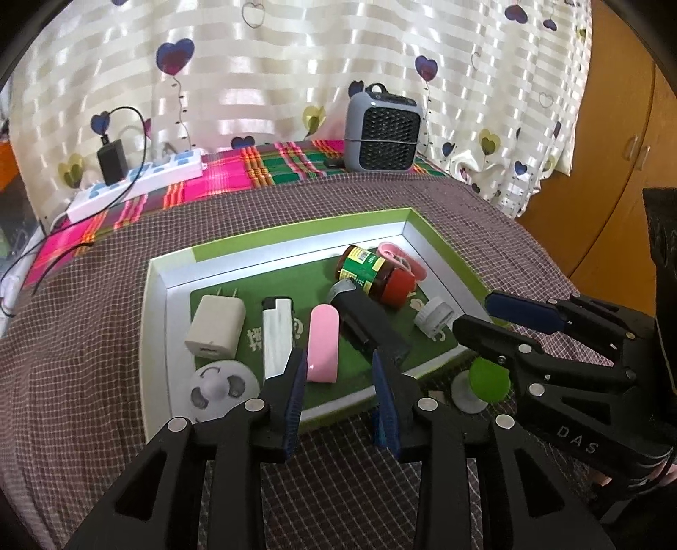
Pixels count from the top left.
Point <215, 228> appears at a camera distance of 250 millimeters.
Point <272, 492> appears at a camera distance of 108 millimeters.
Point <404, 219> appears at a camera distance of 248 millimeters.
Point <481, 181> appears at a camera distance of 671 millimeters.
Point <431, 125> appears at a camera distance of 497 millimeters.
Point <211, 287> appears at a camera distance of 195 millimeters.
